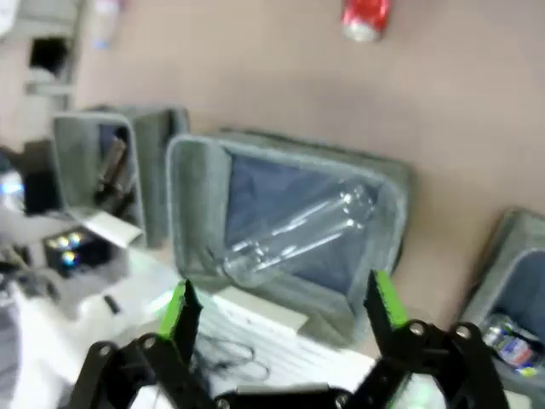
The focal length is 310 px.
Q: From where the camera sits, does point (172, 198) lie nearer than point (478, 188)?
A. No B. Yes
A: A. No
Q: Camera distance of point (376, 146)?
A. 948 millimeters B. 354 millimeters C. 1550 millimeters D. 579 millimeters
A: B. 354 millimeters
Q: does the camera sit more than 70 millimeters from point (397, 338)
A. Yes B. No
A: A. Yes
Q: Range to point (430, 38)?
A. 151 millimeters B. 79 millimeters C. 290 millimeters D. 41 millimeters
A: C. 290 millimeters
Q: the depth at point (97, 127)?
A. 156 millimeters B. 298 millimeters C. 571 millimeters
A: C. 571 millimeters
Q: Point (324, 286) — depth?
A. 422 millimeters B. 295 millimeters
A: A. 422 millimeters
